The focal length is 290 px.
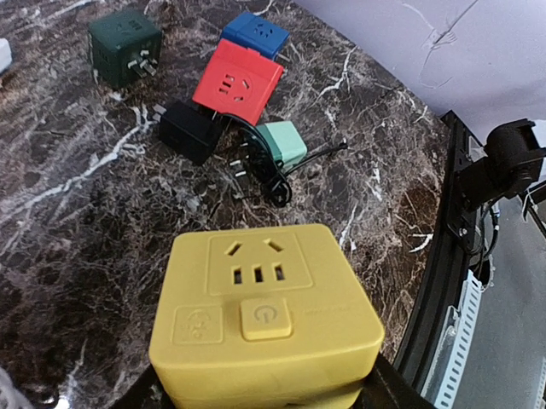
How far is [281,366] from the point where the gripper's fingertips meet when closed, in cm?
3.6

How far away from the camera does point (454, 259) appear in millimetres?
332

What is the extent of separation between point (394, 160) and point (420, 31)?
30.8 centimetres

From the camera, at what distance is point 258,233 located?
0.350ft

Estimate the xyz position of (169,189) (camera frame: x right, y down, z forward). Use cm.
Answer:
(-8.0, -1.3, 23.5)

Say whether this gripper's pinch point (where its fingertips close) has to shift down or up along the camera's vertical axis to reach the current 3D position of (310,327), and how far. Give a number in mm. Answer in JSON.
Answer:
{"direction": "up", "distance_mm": 24}

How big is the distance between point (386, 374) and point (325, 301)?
0.099ft

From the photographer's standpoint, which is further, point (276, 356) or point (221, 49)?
point (221, 49)

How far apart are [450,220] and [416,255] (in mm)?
93

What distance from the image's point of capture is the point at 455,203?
0.363m

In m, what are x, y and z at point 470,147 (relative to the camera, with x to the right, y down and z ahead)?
(0.404, -0.114, 0.472)

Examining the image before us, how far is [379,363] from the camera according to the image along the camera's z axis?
2.92 inches

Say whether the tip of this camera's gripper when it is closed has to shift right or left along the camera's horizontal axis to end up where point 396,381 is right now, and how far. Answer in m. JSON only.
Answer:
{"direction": "right", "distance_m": 0.035}

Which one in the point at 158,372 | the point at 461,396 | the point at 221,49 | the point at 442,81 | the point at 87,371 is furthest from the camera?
the point at 442,81

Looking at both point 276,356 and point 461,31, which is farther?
point 461,31

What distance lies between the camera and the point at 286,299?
3.00 inches

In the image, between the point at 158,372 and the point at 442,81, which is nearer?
the point at 158,372

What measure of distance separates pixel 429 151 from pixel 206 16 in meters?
0.388

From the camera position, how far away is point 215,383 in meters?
0.061

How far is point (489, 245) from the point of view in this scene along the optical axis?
0.373 metres

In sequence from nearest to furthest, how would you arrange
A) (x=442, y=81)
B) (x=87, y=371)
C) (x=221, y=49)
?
(x=87, y=371), (x=221, y=49), (x=442, y=81)

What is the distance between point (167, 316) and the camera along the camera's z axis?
7.1 centimetres

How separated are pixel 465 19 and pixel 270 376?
60.3 centimetres

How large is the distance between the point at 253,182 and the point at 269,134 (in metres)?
0.046

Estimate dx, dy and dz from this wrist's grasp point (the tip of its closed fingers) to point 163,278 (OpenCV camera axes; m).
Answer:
(-0.079, 0.000, 0.114)

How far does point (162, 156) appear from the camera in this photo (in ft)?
0.799

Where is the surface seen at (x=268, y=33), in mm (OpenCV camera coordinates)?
(3, -182, 274)
